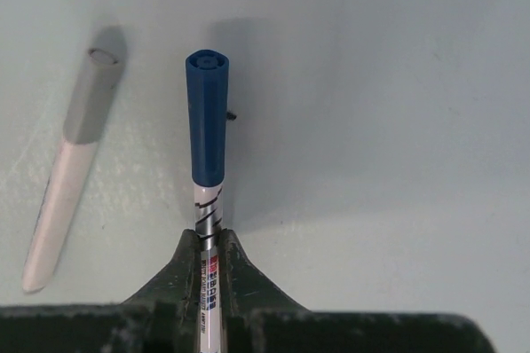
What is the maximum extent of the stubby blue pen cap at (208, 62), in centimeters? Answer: 4.3 cm
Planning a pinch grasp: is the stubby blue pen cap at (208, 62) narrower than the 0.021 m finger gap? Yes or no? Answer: yes
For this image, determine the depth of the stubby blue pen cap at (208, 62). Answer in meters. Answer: 0.104 m
